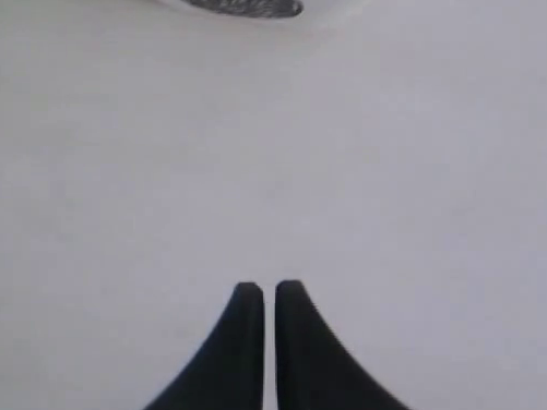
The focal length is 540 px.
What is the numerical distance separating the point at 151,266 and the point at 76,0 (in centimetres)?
16.6

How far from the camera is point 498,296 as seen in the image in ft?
1.166

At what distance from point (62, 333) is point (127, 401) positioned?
56 mm

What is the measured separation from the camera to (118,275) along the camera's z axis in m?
0.326

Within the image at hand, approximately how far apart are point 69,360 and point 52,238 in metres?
0.073

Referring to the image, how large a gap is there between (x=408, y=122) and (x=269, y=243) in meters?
0.119

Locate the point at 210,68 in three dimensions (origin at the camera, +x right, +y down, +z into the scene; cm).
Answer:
(-3.9, -8.5, 32.9)

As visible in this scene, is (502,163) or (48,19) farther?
(502,163)

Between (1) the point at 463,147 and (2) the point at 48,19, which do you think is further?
(1) the point at 463,147

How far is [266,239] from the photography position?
1.104 feet

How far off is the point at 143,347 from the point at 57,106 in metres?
0.153

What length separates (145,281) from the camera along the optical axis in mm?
329

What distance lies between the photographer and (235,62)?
0.331m

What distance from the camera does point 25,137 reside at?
0.317 metres

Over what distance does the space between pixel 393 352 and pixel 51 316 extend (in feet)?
0.688

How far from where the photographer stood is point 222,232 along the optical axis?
333mm

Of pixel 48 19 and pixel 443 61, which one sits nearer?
pixel 48 19

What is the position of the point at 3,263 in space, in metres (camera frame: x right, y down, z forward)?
(-0.157, 0.034, 0.318)

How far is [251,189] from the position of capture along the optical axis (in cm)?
33.4

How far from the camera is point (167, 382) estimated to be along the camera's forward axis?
0.332 meters

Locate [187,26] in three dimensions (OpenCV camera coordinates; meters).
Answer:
(-0.053, -0.110, 0.327)
